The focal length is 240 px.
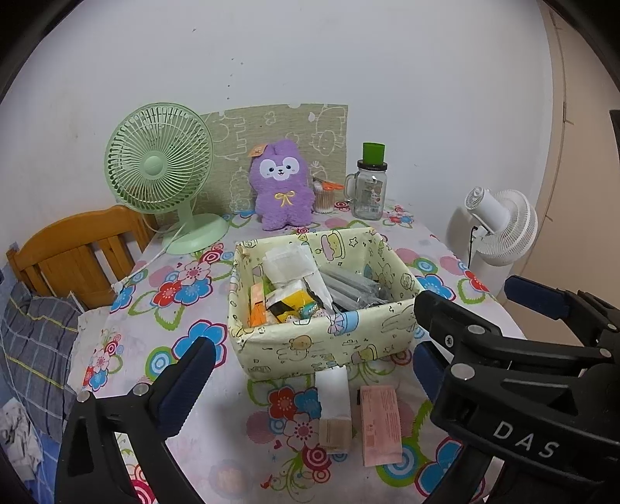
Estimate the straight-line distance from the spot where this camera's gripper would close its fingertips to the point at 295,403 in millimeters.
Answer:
148

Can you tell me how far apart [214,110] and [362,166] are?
38.8 cm

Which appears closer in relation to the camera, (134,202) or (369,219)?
(134,202)

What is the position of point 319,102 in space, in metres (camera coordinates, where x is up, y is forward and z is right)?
(0.423, 0.491, 0.018)

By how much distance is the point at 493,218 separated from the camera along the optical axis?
23.08 inches

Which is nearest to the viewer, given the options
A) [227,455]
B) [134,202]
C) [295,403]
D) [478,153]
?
[227,455]

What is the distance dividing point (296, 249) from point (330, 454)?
220 millimetres

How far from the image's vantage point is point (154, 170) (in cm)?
31.0

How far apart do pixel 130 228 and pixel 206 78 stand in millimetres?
454

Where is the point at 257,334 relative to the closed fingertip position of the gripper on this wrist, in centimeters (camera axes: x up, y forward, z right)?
(-1.7, 5.6, -4.5)

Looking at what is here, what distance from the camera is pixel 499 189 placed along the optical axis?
738 mm

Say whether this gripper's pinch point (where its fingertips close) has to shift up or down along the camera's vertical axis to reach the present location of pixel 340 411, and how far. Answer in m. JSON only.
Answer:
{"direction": "down", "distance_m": 0.106}

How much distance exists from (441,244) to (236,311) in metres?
0.457

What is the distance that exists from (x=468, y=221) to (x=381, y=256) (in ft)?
2.507

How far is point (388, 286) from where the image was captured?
0.945 feet

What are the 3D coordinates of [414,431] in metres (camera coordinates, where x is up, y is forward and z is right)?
(-0.169, 0.193, 0.107)

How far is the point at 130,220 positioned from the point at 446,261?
0.793 metres

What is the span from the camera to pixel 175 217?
587 millimetres

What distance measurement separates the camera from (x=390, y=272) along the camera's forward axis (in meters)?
0.282

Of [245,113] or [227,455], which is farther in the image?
[245,113]

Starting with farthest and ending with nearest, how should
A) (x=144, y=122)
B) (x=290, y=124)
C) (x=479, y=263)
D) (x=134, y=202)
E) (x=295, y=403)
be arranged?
(x=479, y=263) → (x=290, y=124) → (x=134, y=202) → (x=144, y=122) → (x=295, y=403)

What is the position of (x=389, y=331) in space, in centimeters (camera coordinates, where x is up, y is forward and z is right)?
(-6.2, 23.0, 7.9)

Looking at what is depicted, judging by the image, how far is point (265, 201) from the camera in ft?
1.650

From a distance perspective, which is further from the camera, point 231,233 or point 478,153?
point 478,153

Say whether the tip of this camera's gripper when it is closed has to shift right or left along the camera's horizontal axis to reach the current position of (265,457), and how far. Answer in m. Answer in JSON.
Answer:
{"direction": "left", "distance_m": 0.046}

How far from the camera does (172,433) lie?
6.1 centimetres

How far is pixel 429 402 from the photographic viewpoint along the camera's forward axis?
8.56 inches
